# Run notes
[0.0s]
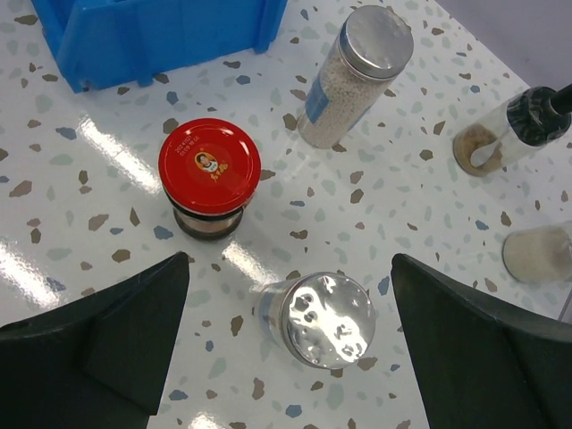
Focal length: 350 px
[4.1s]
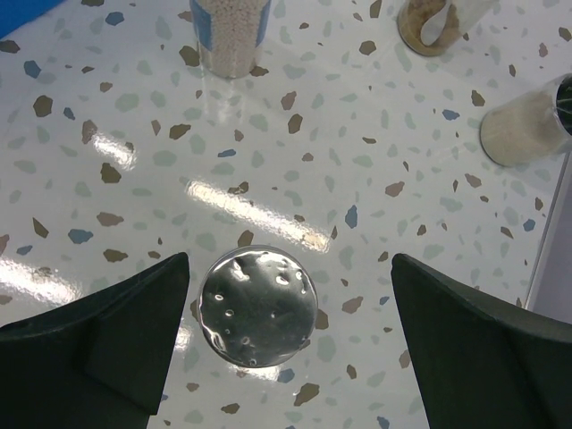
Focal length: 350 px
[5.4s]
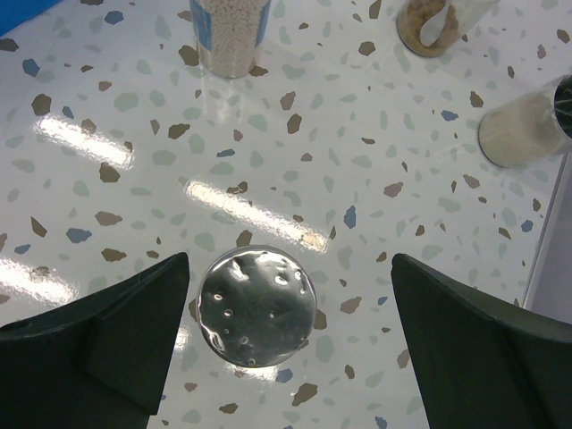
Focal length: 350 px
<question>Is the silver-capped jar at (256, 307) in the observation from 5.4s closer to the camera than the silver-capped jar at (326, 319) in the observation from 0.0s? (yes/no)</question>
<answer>Yes</answer>
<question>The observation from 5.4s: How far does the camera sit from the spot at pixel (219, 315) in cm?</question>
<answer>Approximately 16.1 cm</answer>
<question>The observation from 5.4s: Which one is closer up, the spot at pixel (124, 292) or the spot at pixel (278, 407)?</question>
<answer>The spot at pixel (124, 292)</answer>
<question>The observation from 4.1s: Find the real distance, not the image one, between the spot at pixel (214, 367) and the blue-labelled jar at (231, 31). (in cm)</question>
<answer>Approximately 26.8 cm</answer>
